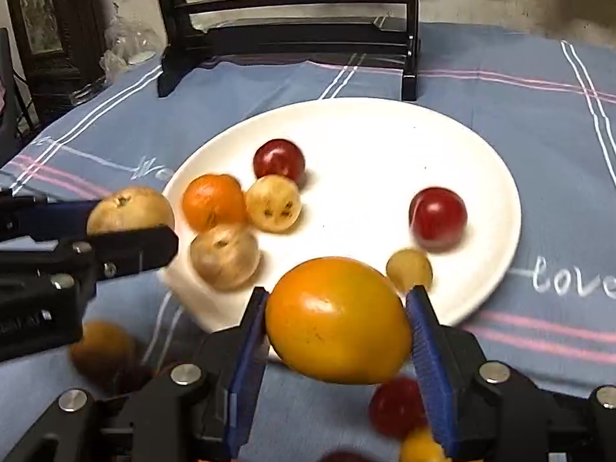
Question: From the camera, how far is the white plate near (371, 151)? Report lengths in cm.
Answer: 34.4 centimetres

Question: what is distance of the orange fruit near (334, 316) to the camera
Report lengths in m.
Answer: 0.096 metres

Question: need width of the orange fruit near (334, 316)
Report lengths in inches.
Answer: 1.5 inches

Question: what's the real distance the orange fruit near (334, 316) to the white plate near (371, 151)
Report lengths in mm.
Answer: 258 millimetres

